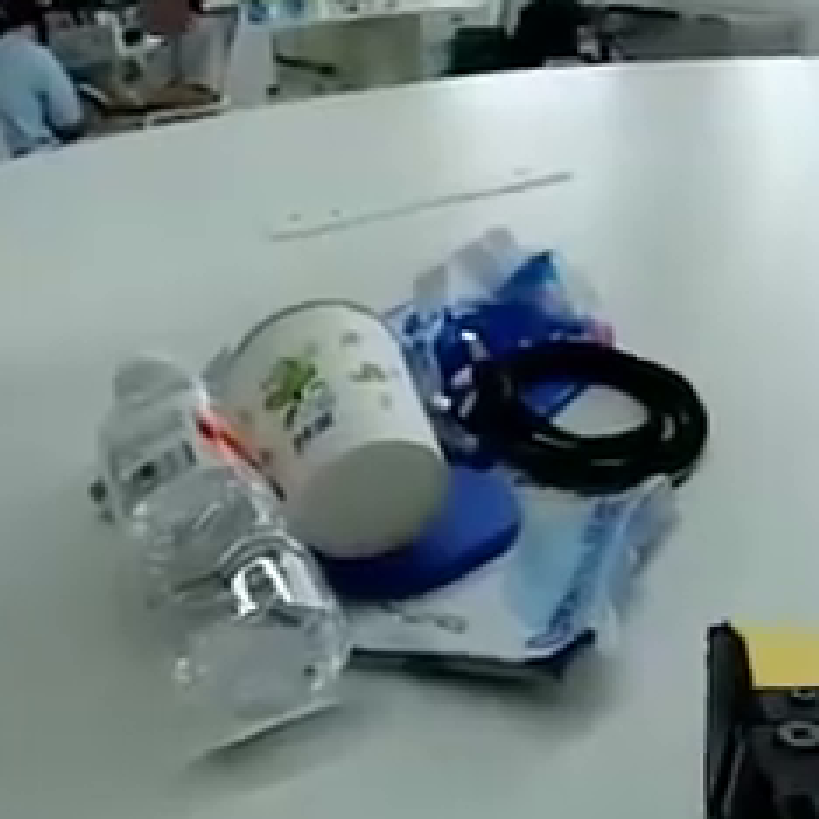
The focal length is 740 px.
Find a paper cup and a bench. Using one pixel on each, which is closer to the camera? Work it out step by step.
Paper cup: at (334, 421), depth ≈ 24.0 cm
Bench: at (771, 271), depth ≈ 44.7 cm
Compare the depths: 24.0 < 44.7
Answer: paper cup
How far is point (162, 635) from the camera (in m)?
0.245
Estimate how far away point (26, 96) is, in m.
2.057
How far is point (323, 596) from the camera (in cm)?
21.2
